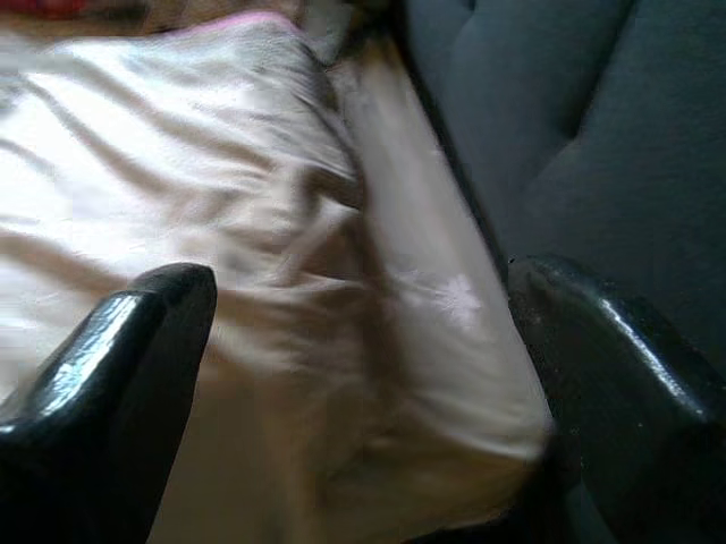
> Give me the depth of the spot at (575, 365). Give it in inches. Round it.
approx. 3 inches
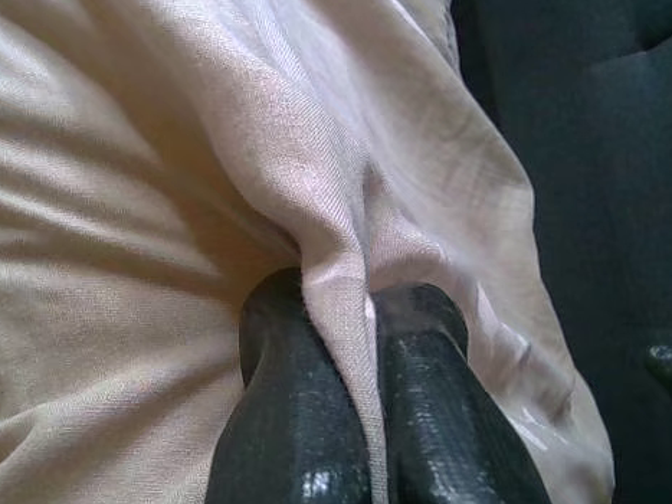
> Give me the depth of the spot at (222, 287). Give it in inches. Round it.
approx. 4 inches
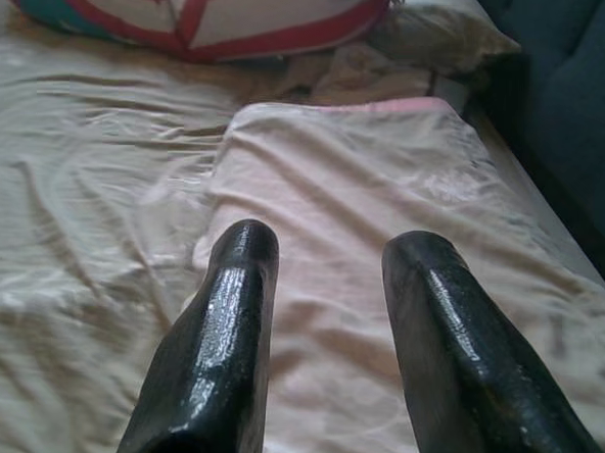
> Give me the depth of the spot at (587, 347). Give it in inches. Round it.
approx. 12 inches
